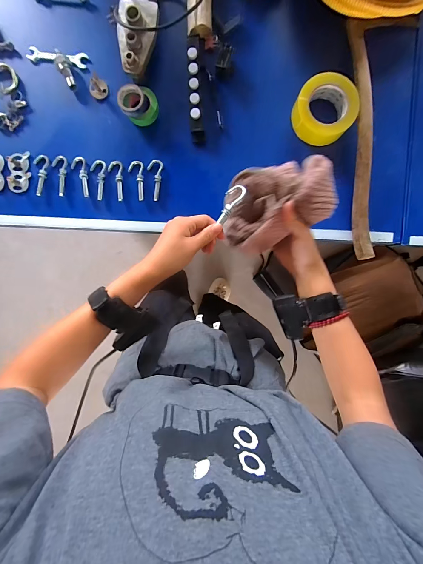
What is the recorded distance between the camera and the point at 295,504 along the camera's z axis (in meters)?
0.182

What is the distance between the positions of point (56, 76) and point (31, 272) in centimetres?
124.7

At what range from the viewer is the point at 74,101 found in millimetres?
577

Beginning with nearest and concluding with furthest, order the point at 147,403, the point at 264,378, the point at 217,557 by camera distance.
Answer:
the point at 217,557 < the point at 147,403 < the point at 264,378

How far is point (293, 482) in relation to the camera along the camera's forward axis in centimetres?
19.7

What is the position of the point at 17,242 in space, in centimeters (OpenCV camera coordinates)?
(-101.7, -20.9, 141.8)

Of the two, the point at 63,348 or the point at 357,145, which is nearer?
the point at 63,348

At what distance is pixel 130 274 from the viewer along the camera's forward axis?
339mm

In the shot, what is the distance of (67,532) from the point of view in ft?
0.479

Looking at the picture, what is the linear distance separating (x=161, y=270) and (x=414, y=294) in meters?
1.486

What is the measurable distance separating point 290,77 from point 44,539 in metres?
0.808

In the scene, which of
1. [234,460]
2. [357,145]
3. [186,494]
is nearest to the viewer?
[186,494]

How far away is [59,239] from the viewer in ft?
4.673

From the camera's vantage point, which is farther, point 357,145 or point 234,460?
point 357,145

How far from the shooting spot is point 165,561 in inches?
5.44

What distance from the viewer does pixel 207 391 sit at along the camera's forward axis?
0.946 feet

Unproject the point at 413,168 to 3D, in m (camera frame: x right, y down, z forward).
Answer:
(0.434, -0.245, 0.581)

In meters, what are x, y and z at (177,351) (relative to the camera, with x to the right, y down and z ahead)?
(-0.053, 0.109, 0.422)

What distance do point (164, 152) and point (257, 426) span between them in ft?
1.799

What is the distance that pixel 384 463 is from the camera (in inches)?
9.50

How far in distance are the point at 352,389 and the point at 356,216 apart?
371mm

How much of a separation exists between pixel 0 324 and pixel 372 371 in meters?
1.927

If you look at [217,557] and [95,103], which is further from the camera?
[95,103]
